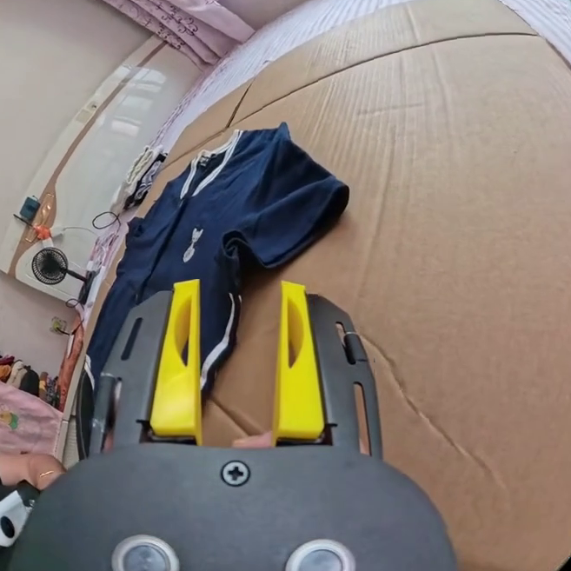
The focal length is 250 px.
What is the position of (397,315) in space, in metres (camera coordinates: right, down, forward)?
(0.111, 0.028, 0.230)

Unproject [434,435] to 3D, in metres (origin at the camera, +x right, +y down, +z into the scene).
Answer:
(0.130, 0.121, 0.164)

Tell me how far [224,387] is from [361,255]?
0.248 m

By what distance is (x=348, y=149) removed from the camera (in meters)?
0.366

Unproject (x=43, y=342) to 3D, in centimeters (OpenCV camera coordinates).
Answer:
(-281.9, 69.3, 191.5)

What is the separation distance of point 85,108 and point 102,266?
210.9 centimetres

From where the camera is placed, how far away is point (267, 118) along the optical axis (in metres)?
0.640

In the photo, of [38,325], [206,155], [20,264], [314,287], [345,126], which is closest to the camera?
[314,287]

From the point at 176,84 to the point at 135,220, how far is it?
104.56 inches

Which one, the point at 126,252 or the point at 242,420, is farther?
the point at 126,252

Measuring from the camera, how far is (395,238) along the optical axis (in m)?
0.263

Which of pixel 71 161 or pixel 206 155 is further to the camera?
pixel 71 161

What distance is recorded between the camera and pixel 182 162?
1.121m

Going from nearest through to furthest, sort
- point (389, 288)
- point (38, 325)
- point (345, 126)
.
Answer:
1. point (389, 288)
2. point (345, 126)
3. point (38, 325)

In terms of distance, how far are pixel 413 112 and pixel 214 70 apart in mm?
3554

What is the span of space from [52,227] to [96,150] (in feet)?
3.142

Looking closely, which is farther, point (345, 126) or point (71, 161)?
point (71, 161)

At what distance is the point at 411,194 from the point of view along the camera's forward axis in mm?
268

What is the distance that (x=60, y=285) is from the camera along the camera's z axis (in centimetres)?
169.5

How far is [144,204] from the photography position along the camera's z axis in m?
1.277

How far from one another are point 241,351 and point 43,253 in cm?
232.3

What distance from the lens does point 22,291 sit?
171.7cm

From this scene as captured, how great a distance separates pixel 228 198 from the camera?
0.531m
